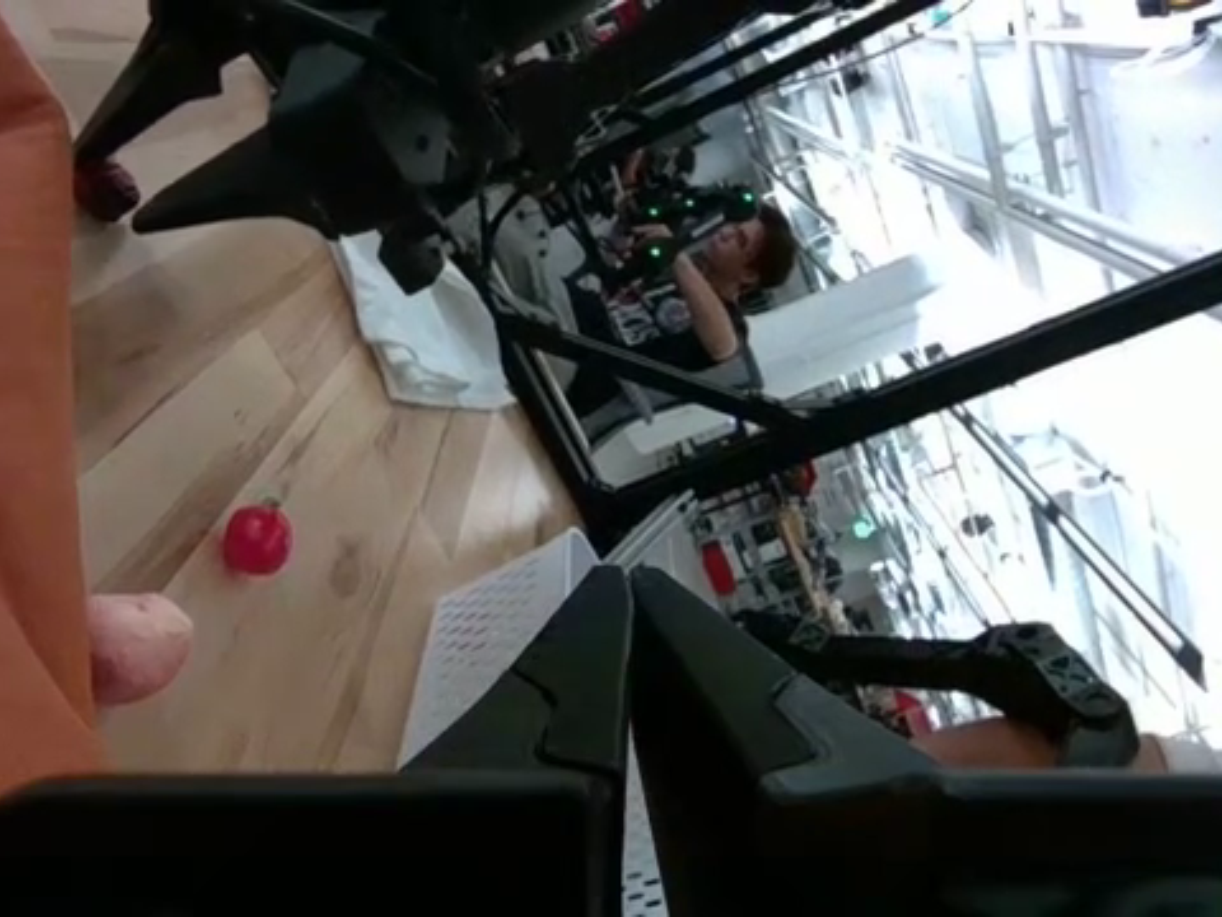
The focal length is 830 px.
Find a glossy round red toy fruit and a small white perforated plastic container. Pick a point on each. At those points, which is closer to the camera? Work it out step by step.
Glossy round red toy fruit: at (258, 538), depth ≈ 30.1 cm
Small white perforated plastic container: at (500, 610), depth ≈ 40.9 cm
Compare the depths: 30.1 < 40.9
Closer: glossy round red toy fruit
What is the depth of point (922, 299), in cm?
362.9
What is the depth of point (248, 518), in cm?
30.3
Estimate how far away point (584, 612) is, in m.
0.09
